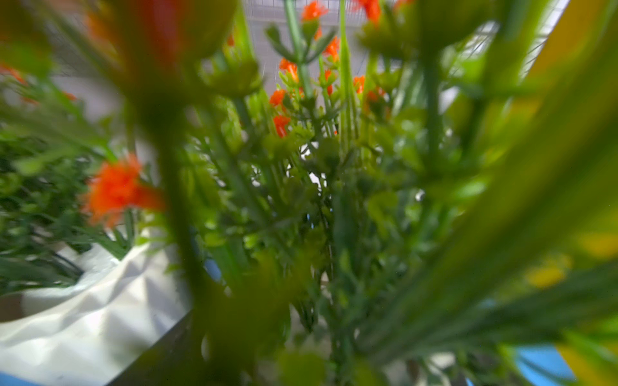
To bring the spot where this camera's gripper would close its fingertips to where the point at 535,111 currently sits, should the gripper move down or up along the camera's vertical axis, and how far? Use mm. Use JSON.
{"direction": "up", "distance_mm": 63}

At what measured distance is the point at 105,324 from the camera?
10.5 centimetres

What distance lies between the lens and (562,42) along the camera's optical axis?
150 millimetres

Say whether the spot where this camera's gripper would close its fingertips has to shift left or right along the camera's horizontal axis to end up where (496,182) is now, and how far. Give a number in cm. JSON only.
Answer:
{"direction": "right", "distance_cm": 3.5}

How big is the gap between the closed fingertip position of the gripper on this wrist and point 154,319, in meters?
0.10

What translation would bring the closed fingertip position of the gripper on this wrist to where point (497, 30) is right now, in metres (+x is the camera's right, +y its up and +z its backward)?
(0.032, 0.076, 0.059)

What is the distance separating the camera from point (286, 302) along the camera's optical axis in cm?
7.0

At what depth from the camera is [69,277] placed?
117 mm

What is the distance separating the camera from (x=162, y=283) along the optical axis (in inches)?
5.07

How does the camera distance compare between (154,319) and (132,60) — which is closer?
(132,60)

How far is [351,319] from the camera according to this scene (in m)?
0.07

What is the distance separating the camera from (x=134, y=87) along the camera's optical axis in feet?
0.13

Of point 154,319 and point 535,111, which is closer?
point 535,111

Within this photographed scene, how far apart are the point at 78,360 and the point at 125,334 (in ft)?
0.06

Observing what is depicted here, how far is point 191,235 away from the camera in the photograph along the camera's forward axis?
0.06 metres

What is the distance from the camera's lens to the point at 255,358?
0.07m

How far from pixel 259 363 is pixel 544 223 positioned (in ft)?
0.26

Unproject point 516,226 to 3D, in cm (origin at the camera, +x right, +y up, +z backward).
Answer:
(3.6, -0.6, -3.8)

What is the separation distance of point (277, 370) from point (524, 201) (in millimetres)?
69

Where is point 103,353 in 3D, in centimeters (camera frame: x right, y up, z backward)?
(-10.6, -7.8, -11.0)

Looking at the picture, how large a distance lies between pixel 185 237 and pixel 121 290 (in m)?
0.08

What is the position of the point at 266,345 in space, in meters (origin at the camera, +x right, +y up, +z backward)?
(-0.015, -0.050, -0.074)

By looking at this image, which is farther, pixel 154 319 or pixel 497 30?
pixel 154 319

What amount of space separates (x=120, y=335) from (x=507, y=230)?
166 millimetres

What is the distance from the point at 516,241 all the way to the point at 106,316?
6.28 inches
